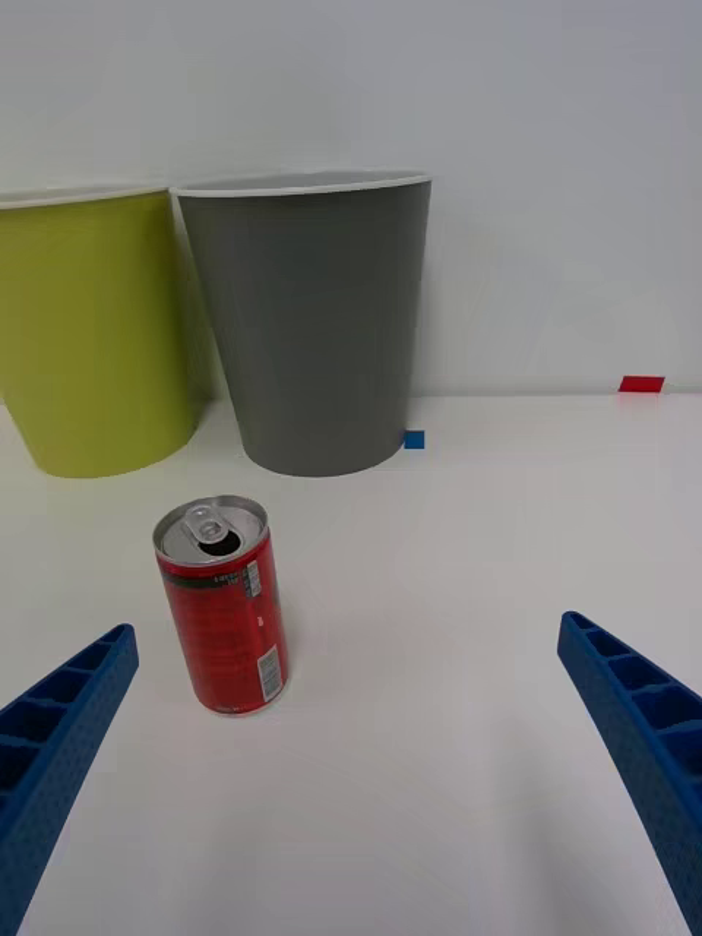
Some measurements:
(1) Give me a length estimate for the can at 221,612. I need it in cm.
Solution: 11.0 cm
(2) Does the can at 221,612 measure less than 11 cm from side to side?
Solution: Yep
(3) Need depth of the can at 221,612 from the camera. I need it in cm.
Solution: 25.4 cm
